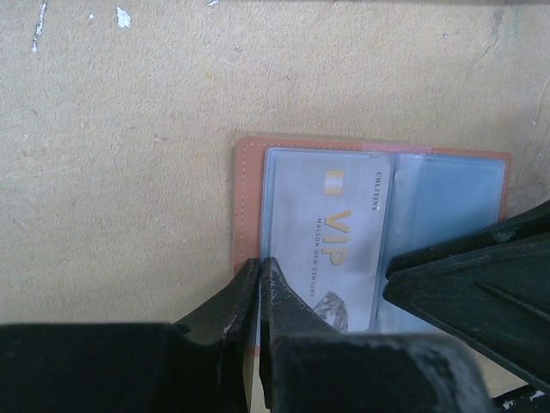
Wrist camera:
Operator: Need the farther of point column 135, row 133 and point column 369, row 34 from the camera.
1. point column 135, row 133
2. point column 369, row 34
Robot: 2.
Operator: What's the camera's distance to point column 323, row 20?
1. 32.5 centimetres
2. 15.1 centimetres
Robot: 2.
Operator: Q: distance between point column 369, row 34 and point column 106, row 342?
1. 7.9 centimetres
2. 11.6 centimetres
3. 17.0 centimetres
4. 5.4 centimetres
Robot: 3.
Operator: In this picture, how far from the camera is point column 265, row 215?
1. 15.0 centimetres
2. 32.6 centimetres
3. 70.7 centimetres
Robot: 1.
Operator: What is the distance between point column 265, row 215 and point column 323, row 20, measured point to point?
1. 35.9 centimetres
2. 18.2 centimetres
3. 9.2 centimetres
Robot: 3.
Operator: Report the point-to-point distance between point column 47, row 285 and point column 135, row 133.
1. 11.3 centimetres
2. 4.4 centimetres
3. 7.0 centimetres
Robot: 3.
